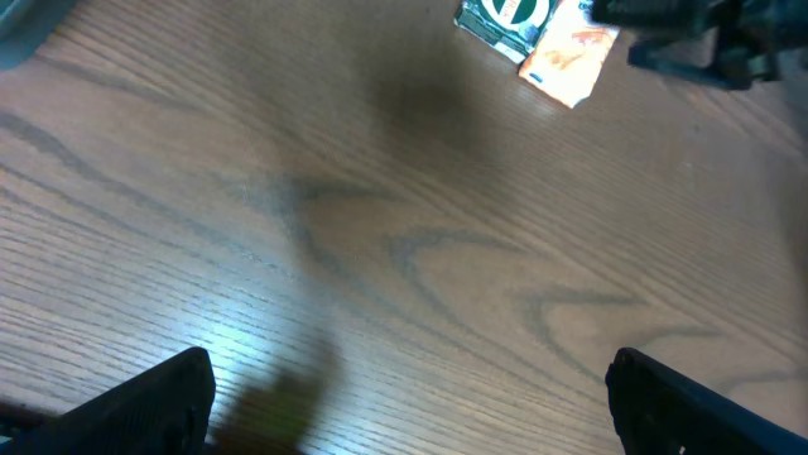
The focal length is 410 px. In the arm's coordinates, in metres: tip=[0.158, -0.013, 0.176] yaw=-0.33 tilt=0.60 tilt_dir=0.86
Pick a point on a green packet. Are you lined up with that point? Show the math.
Green packet: at (506, 23)
Going straight down, the gripper lands at: (335, 303)
Error right in the image: about 0.113 m
Error up in the image: about 0.198 m
Image right, in the arm's axes = (cos(yaw), sin(yaw)) = (cos(-0.33), sin(-0.33)) = (0.946, -0.324)
Image up, in the arm's axes = (-sin(yaw), cos(yaw)) = (0.324, 0.946)
Move = error right * image right + error up * image up = 0.113 * (0.946, -0.324) + 0.198 * (0.324, 0.946) = (0.171, 0.151) m
Goal = tip + move = (0.158, -0.013) + (0.171, 0.151) = (0.329, 0.138) m
Distance to move = sqrt(0.171^2 + 0.151^2) = 0.228 m
Lined up (within 0.02 m)? 0.228 >= 0.02, so no
